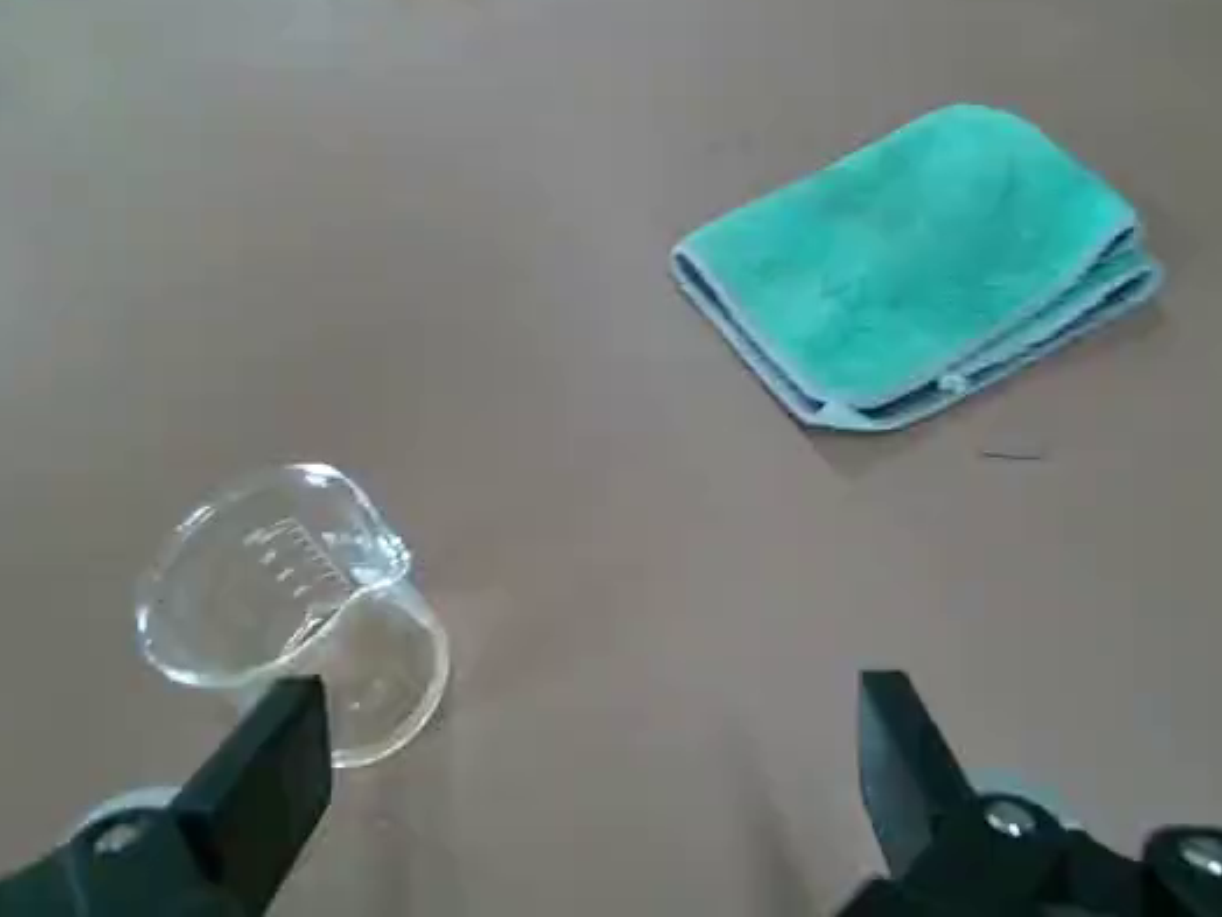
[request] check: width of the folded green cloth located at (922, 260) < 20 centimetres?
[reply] Yes.
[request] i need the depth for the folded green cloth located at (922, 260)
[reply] 0.330 metres.
